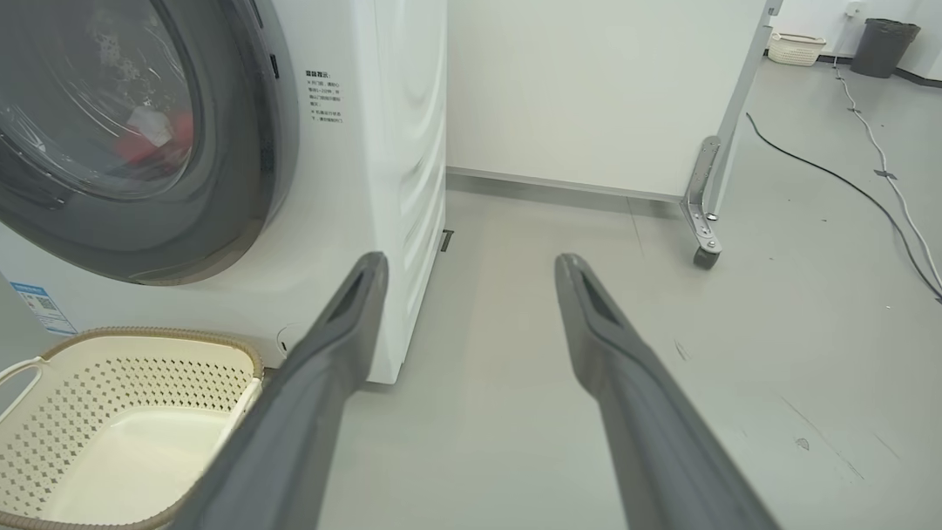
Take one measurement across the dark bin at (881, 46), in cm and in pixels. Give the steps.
Physical size ≈ 23.7 cm
Edge pixels: (860, 40), (903, 54)
Apparent size = √((903 - 860)² + (54 - 40)²) = 45 px
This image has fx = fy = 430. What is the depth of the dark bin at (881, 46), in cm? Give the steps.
Distance from the camera = focal length · physical size / apparent size = 430 · 23.7 / 45 = 226.5 cm
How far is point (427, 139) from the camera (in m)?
0.653
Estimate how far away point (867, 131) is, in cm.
157.6
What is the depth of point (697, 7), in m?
0.770
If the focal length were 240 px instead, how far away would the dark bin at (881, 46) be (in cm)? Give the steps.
Distance from the camera = focal length · physical size / apparent size = 240 · 23.7 / 45 = 126.4 cm
